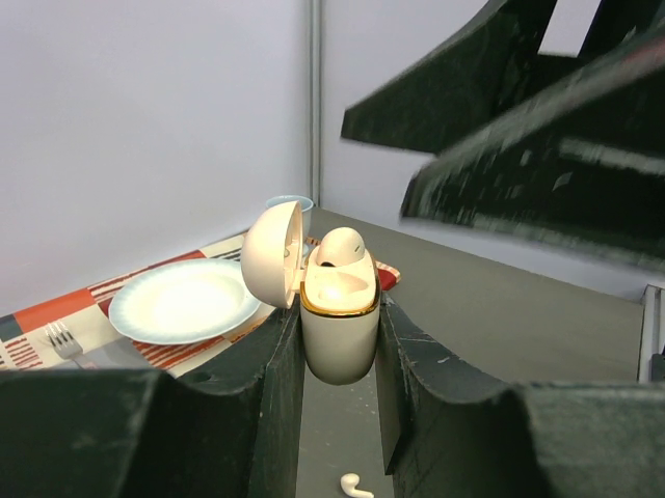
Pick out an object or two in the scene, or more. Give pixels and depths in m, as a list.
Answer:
- charging case (339, 322): 0.106 m
- table (499, 301): 0.645 m

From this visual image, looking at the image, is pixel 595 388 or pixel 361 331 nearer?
pixel 595 388

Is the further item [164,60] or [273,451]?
[164,60]

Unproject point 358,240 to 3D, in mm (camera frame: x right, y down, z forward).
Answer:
(7, -3, 134)

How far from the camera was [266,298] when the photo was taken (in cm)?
10.7

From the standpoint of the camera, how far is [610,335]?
57.2 centimetres

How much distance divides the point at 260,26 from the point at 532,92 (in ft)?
2.470

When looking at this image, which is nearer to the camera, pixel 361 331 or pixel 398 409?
pixel 398 409

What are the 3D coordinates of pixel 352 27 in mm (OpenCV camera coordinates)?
(31, -462, 836)

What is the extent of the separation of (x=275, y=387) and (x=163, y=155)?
715mm

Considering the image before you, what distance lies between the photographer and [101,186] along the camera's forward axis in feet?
2.057

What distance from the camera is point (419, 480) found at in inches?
2.78

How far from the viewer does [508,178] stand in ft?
0.299

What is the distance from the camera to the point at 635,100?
85 millimetres

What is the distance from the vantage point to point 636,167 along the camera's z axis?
0.302ft

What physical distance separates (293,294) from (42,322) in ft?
1.937

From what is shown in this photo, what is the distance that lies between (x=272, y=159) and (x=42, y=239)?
474 mm

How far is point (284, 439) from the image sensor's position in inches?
3.15
